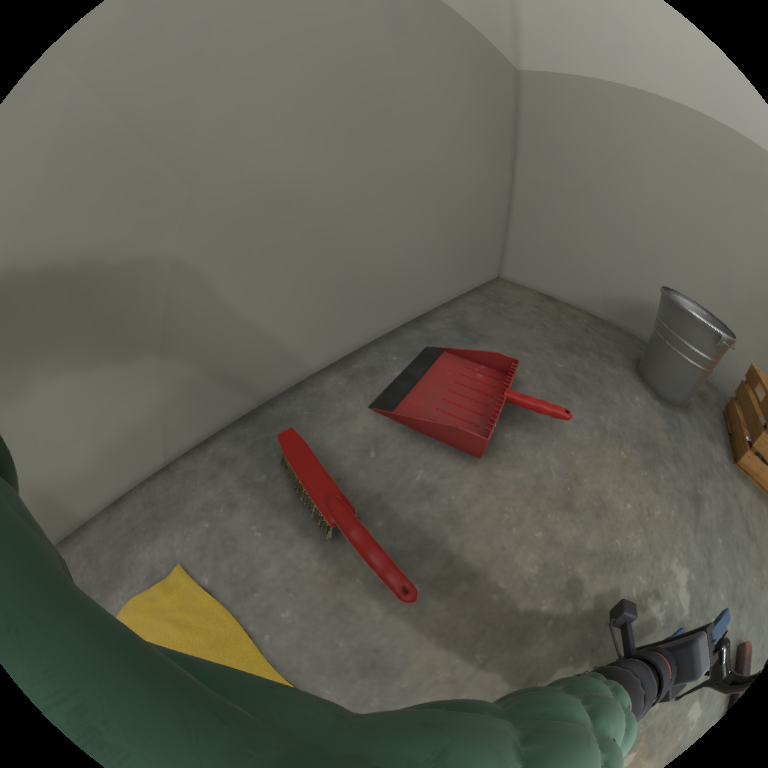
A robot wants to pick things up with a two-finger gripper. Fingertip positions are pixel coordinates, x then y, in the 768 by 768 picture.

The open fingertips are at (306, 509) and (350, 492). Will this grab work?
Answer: Yes

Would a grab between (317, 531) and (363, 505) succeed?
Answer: Yes

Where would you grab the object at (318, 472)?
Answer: [[315, 523], [355, 500]]

